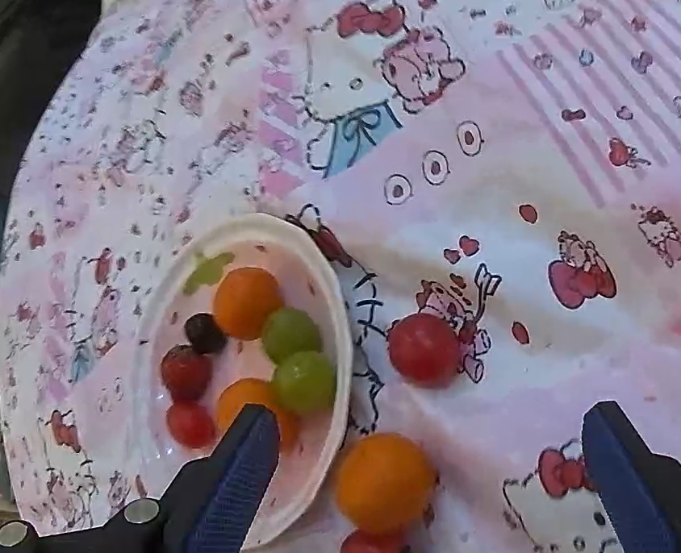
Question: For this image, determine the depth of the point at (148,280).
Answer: ~0.372 m

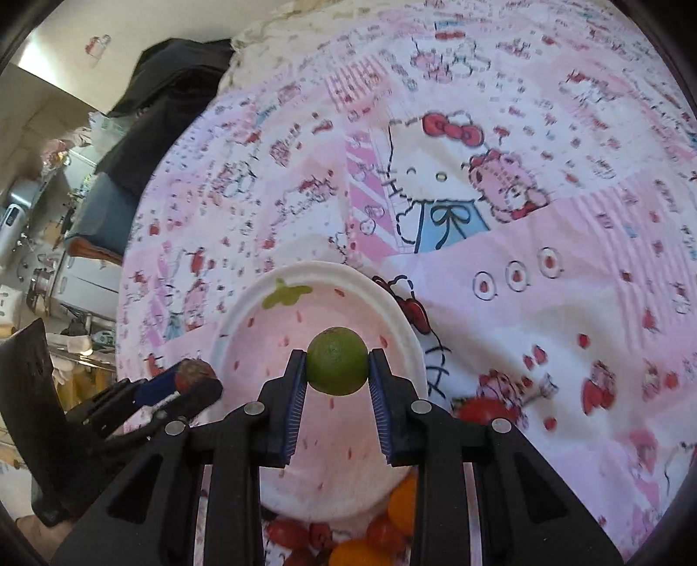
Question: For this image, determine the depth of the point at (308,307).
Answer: ~0.217 m

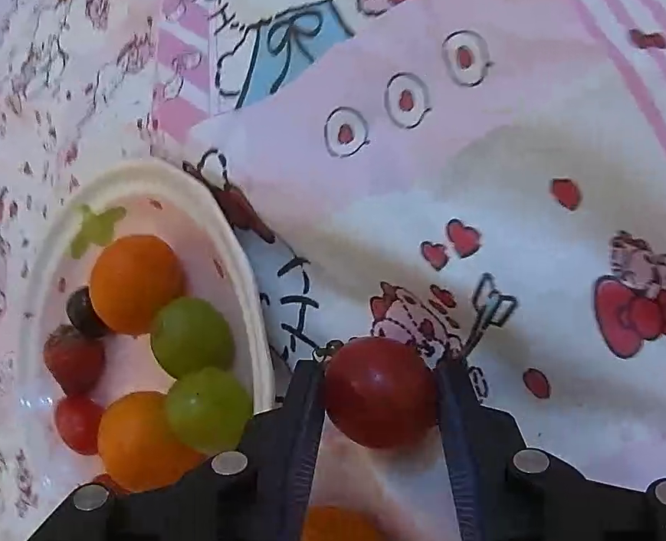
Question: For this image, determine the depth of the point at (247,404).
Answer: ~0.153 m

